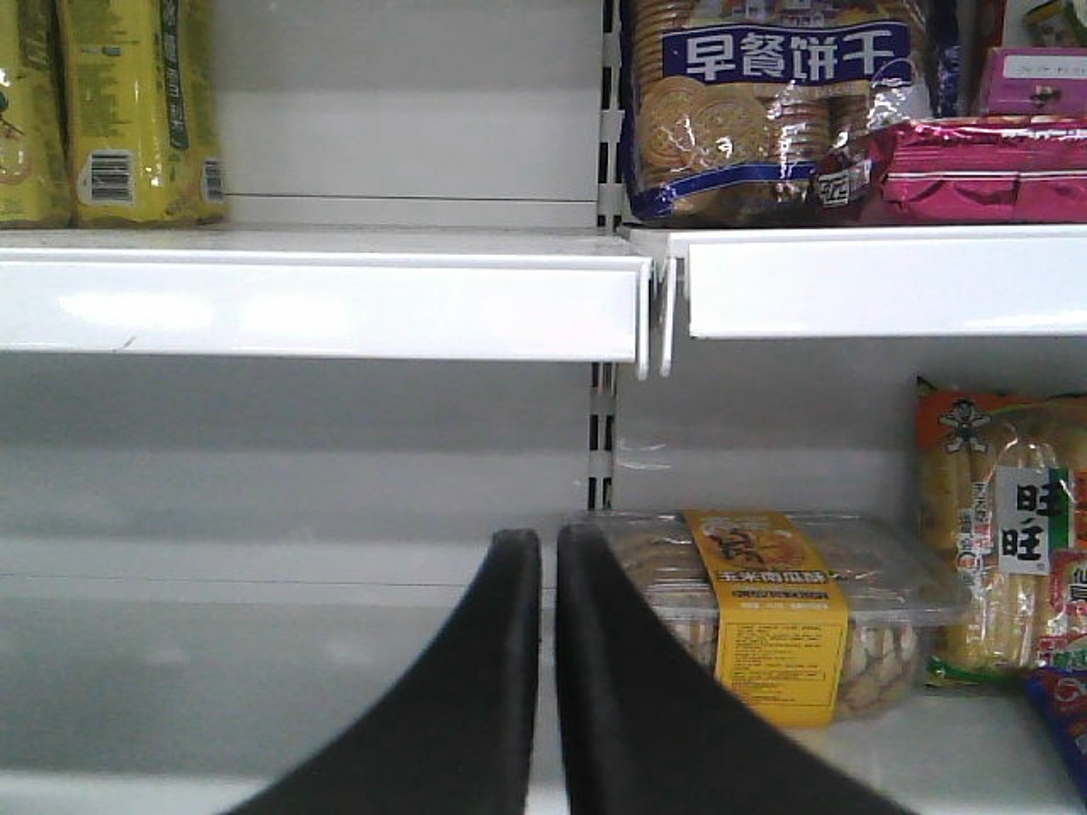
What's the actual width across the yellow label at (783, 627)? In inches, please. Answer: approximately 2.9 inches
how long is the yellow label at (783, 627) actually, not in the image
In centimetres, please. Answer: approximately 15.0 centimetres
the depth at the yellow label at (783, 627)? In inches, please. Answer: approximately 19.0 inches
